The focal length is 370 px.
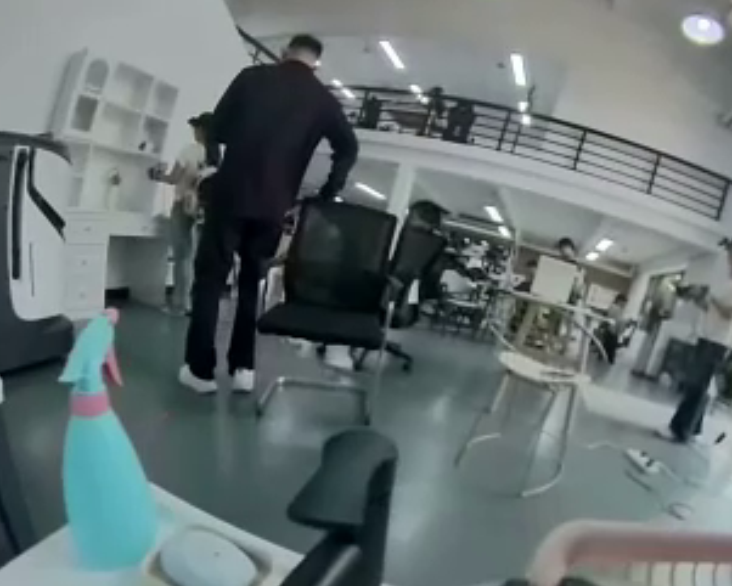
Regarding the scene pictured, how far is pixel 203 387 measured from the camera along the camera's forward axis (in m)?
1.811

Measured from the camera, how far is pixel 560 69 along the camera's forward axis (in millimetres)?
5437

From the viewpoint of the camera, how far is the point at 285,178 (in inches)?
72.50

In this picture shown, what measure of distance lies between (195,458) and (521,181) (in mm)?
5219

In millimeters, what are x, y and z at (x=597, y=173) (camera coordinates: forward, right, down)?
(4814, 3186, -1979)

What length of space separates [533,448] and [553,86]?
6.693 metres

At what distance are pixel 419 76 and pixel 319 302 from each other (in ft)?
24.877

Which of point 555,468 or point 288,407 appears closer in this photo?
point 555,468

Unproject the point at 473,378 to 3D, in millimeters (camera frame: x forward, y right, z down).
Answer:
(2576, 752, 607)

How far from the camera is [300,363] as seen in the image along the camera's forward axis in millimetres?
2391

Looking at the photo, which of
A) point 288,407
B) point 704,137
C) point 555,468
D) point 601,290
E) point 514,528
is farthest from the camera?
point 601,290

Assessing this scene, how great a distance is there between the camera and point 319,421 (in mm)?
1615

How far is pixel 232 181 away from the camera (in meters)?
1.808

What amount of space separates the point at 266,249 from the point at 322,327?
58.5cm

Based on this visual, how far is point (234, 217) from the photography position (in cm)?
182.9

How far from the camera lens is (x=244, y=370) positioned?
1863 mm

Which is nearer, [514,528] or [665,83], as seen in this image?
[514,528]
